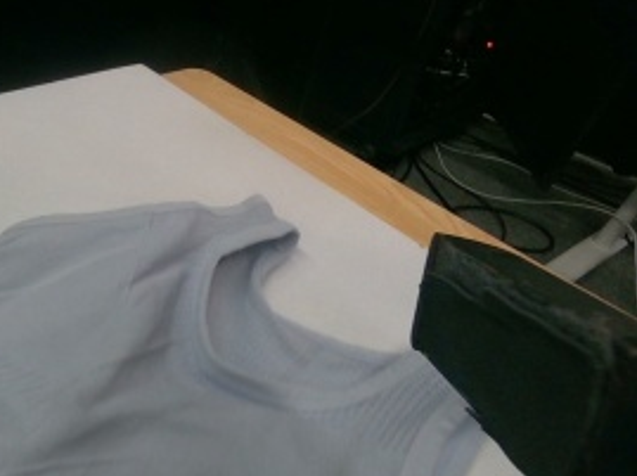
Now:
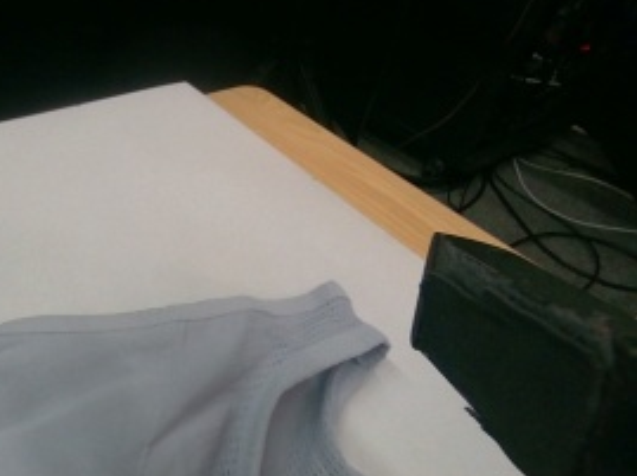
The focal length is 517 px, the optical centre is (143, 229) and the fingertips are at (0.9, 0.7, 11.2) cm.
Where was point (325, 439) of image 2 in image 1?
[254, 291]
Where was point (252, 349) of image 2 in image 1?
[198, 234]
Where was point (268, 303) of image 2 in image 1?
[211, 208]
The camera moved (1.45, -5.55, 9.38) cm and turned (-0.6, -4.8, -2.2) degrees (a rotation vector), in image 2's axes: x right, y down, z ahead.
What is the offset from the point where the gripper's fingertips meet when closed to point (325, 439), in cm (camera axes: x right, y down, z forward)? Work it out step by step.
In image 1: (254, 291)
Lens distortion: small
With the camera's turn undone = (254, 291) rotated by (0.6, 4.8, 2.2) degrees = (298, 292)
Shift in y = 292 - 439 = -147 px
Pixels from centre = 292 - 229 = 63 px
Depth = (focal length * move down - pixels from centre * move ahead) / shift = (517 * (-5.55) - 63 * 9.38) / (-147) = (-2869.35 - 590.94) / (-147) = -3460.29 / (-147) = 23.5 cm
Right of the camera = (x - centre x) * depth / focal length = (325 - 143) * 23.5 / 517 = 8.3 cm
Down from the camera = (y - centre y) * depth / focal length = (439 - 229) * 23.5 / 517 = 9.5 cm
From the fingertips = (right, down, depth) - fingertips = (8.3, 9.5, 23.5) - (0.9, 0.7, 11.2) = (7.4, 8.8, 12.3) cm
Would the fingertips close on that exact spot? no
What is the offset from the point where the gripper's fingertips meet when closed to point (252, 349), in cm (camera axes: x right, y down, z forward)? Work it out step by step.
In image 1: (198, 234)
Lens distortion: small
With the camera's turn undone = (198, 234) rotated by (0.6, 4.8, 2.2) degrees = (242, 232)
Shift in y = 232 - 349 = -117 px
Pixels from centre = 232 - 229 = 3 px
Depth = (focal length * move down - pixels from centre * move ahead) / shift = (517 * (-5.55) - 3 * 9.38) / (-117) = (-2869.35 - 28.14) / (-117) = -2897.49 / (-117) = 24.8 cm
Right of the camera = (x - centre x) * depth / focal length = (252 - 143) * 24.8 / 517 = 5.2 cm
Down from the camera = (y - centre y) * depth / focal length = (349 - 229) * 24.8 / 517 = 5.8 cm
From the fingertips = (right, down, depth) - fingertips = (5.2, 5.8, 24.8) - (0.9, 0.7, 11.2) = (4.3, 5.1, 13.6) cm
Would the fingertips close on that exact spot? no
